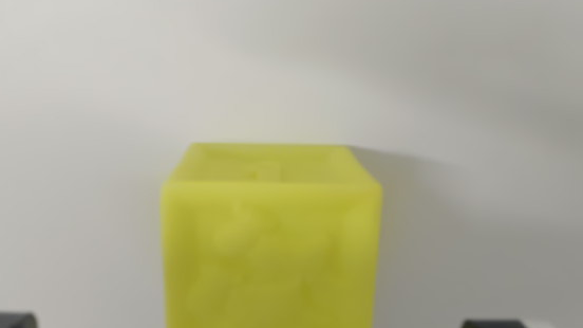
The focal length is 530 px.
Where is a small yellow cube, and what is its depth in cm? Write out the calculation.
Pixel: (271, 224)
Opposite edges: (165, 261), (376, 261)
Apparent size = 376 - 165 = 211 px
Physical size ≈ 5.4 cm
Depth = focal length · physical size / apparent size = 530 · 5.4 / 211 = 13.6 cm
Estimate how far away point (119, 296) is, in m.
0.19
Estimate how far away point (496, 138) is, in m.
0.18
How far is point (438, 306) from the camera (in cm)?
19.3
